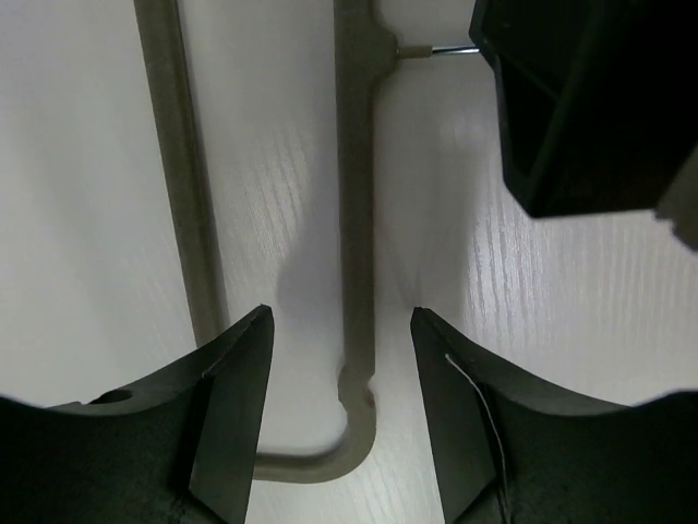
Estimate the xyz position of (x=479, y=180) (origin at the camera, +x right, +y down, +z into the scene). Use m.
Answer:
(0.042, -0.028, 0.139)

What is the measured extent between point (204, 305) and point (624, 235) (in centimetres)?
15.5

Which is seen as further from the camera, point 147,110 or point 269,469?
point 269,469

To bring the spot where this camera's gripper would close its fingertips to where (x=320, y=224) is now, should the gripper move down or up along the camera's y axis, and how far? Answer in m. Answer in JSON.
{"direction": "up", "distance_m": 0.034}

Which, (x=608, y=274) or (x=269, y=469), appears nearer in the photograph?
(x=608, y=274)

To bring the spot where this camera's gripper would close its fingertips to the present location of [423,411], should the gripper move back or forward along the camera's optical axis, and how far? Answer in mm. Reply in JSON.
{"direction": "forward", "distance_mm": 28}

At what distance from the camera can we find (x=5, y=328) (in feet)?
0.62

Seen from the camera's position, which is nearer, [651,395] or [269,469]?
[651,395]

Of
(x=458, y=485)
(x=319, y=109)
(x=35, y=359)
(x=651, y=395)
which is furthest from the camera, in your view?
(x=35, y=359)

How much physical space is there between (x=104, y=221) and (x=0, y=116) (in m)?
0.05

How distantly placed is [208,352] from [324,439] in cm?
10.8

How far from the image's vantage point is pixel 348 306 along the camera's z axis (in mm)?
162

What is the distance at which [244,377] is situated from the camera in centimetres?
10.8

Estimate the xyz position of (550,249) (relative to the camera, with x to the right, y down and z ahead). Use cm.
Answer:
(6.8, -0.6, 14.5)

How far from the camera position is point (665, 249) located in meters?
0.14

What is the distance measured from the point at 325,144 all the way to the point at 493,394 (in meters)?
0.10

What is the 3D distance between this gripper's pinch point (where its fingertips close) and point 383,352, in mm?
28

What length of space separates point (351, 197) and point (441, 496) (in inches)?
3.72

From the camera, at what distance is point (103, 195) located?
15.8 centimetres

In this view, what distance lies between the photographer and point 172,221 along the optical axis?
158mm

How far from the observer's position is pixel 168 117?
0.14 meters

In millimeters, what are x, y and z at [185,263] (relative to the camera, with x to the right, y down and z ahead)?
(-64, -1, 164)

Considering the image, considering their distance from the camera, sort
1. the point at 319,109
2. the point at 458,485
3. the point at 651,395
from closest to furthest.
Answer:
the point at 458,485 < the point at 319,109 < the point at 651,395

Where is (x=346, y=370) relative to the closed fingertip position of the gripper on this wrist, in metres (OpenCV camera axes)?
(0.000, 0.023, 0.024)

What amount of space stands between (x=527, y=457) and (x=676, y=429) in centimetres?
2.6

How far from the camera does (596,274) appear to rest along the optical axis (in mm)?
146

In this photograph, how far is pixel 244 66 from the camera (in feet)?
0.44
